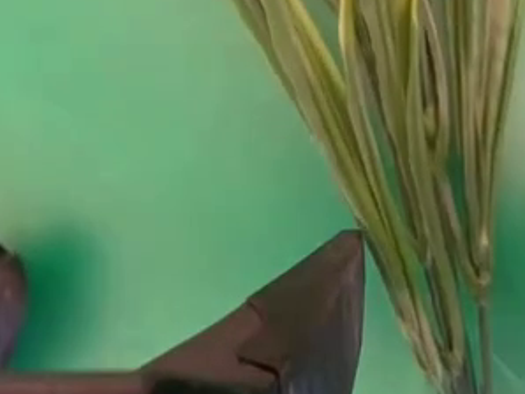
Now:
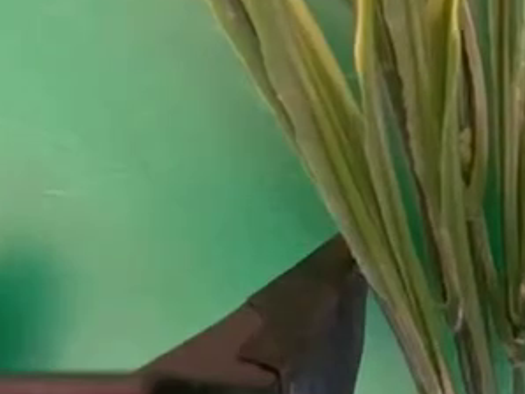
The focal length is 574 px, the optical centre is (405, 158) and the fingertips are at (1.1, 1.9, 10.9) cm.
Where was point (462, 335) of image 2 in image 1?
[432, 272]
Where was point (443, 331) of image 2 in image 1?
[415, 266]
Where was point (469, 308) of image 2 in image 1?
[437, 251]
